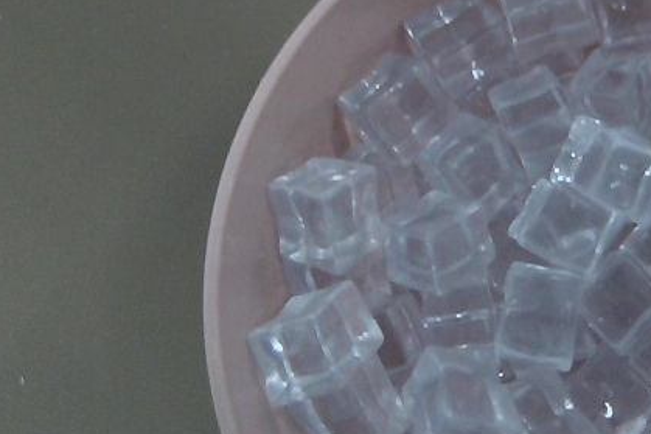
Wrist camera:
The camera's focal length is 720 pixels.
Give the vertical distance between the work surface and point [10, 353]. 0 mm
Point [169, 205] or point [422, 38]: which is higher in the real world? Point [422, 38]
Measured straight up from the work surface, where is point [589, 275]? 52 mm
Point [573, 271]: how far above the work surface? 53 mm
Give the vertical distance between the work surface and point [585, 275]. 52 mm
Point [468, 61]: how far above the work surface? 59 mm
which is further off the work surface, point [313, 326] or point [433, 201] Point [313, 326]
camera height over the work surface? 260 mm
